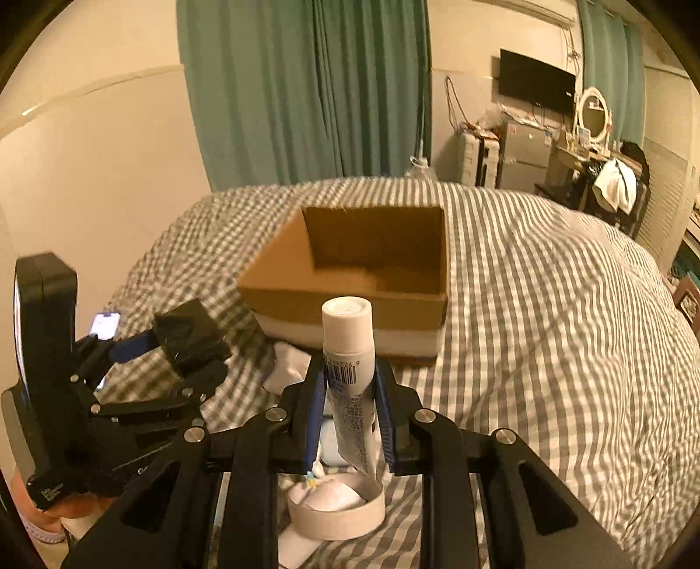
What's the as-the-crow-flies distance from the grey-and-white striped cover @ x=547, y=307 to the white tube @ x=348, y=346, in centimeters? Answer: 32.7
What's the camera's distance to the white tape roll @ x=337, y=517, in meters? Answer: 0.145
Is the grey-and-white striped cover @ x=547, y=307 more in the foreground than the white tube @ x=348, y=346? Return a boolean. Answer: False
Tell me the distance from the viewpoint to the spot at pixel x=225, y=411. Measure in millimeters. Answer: 267
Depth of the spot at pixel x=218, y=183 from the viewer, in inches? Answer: 40.0
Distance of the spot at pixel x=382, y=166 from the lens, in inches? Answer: 91.6
